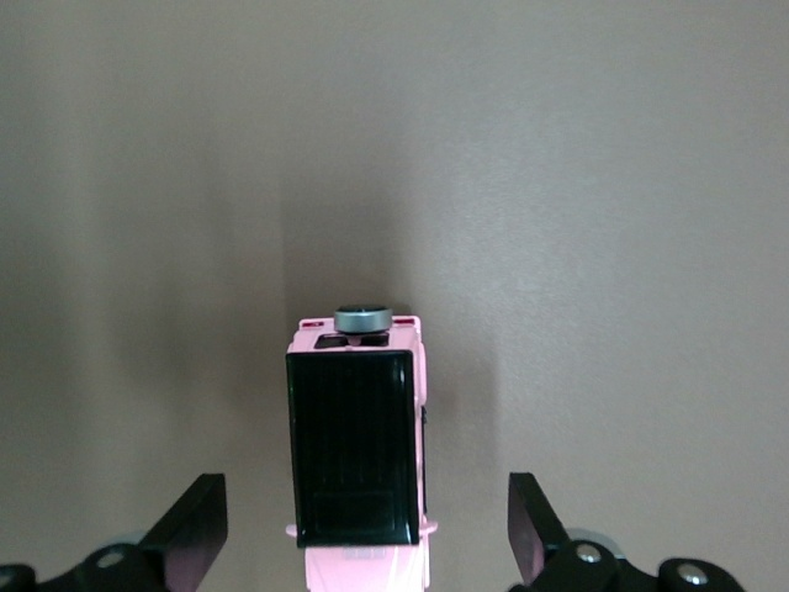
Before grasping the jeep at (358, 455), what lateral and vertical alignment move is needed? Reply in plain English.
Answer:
Approximately 3 mm to the left and 11 mm up.
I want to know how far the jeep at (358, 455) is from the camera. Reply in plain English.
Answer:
I'd estimate 160 mm.
